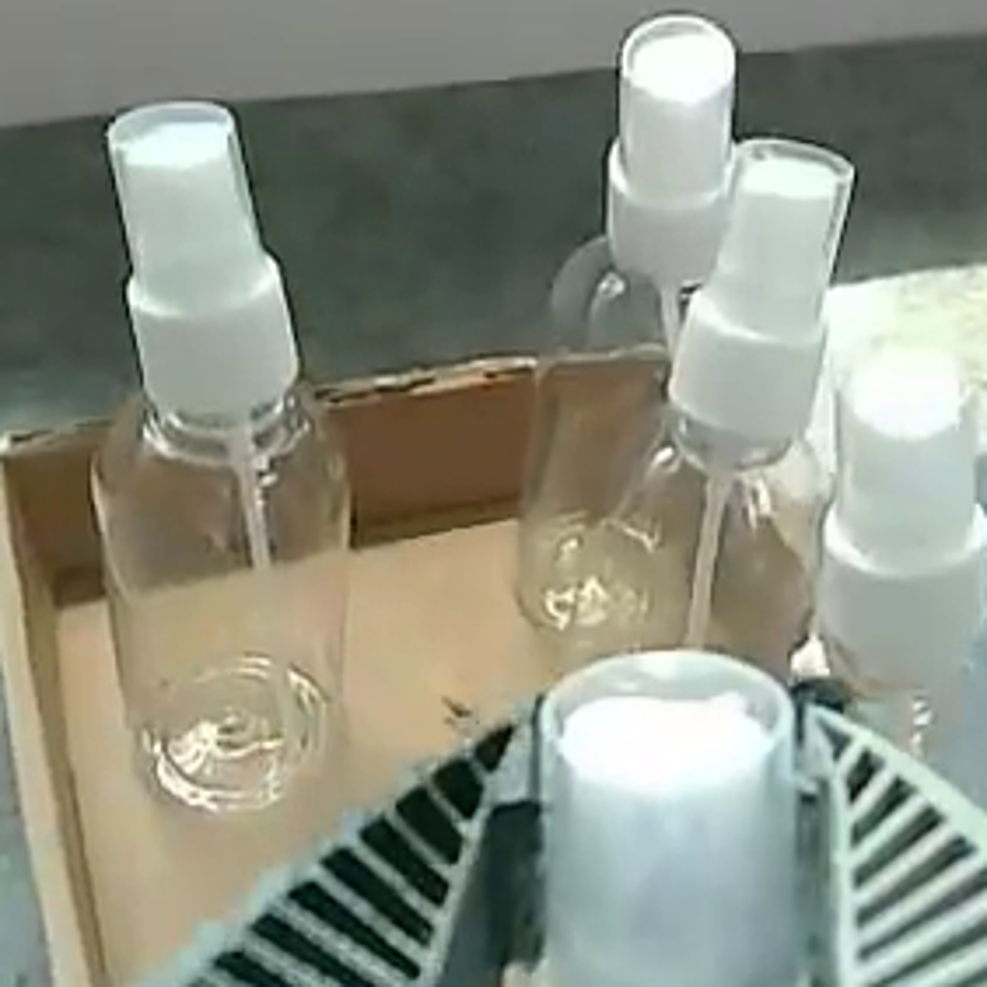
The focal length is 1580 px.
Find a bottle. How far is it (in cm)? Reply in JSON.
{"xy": [218, 477], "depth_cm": 24.5}
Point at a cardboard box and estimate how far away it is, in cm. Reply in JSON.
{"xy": [134, 869], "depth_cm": 29.2}
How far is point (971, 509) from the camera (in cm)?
20.8
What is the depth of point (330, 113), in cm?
45.8
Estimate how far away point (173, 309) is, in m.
0.222
